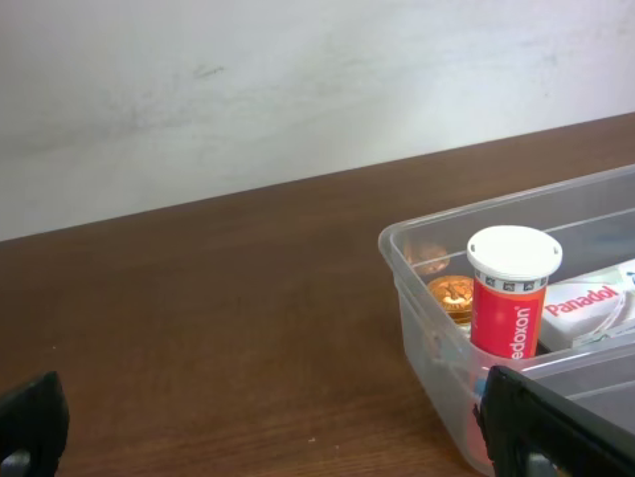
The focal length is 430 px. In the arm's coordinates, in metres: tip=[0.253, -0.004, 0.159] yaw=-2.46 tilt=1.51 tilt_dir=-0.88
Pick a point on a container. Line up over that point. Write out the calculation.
Container: pixel (618, 213)
Going straight down, the gripper lands: below the picture
Error right in the picture ≈ 0.228 m
Error up in the picture ≈ 0.204 m
Picture right, in the arm's axes = (cos(yaw), sin(yaw)) = (cos(-2.46), sin(-2.46)) = (-0.777, -0.630)
Picture up, in the arm's axes = (-sin(yaw), cos(yaw)) = (0.630, -0.777)
Move = error right * picture right + error up * picture up = 0.228 * (-0.777, -0.630) + 0.204 * (0.630, -0.777) = (-0.049, -0.302) m
New position = tip + move = (0.253, -0.004) + (-0.049, -0.302) = (0.204, -0.306) m
Distance to move = sqrt((-0.049)^2 + (-0.302)^2) = 0.306 m
Already lined up (within 0.02 m)? 0.306 >= 0.02, so no
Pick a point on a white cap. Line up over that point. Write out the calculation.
White cap: pixel (512, 252)
Going straight down, the gripper lands: below the picture
Error right in the picture ≈ 0.092 m
Error up in the picture ≈ 0.083 m
Picture right, in the arm's axes = (cos(yaw), sin(yaw)) = (cos(-2.46), sin(-2.46)) = (-0.777, -0.630)
Picture up, in the arm's axes = (-sin(yaw), cos(yaw)) = (0.630, -0.777)
Move = error right * picture right + error up * picture up = 0.092 * (-0.777, -0.630) + 0.083 * (0.630, -0.777) = (-0.019, -0.122) m
New position = tip + move = (0.253, -0.004) + (-0.019, -0.122) = (0.234, -0.126) m
Distance to move = sqrt((-0.019)^2 + (-0.122)^2) = 0.123 m
Already lined up (within 0.02 m)? 0.123 >= 0.02, so no
